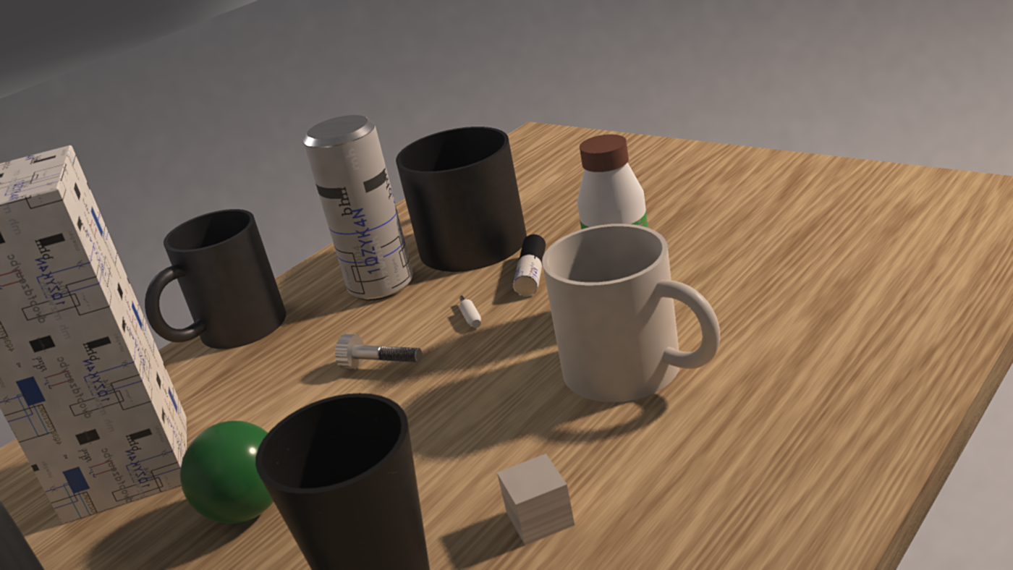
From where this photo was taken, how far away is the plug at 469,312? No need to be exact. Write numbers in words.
twenty-seven inches
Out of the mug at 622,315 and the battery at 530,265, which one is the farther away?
the battery
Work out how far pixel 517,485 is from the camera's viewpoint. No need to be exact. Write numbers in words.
twenty inches
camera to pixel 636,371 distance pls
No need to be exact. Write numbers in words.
twenty-three inches
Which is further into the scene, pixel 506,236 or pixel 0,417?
pixel 0,417
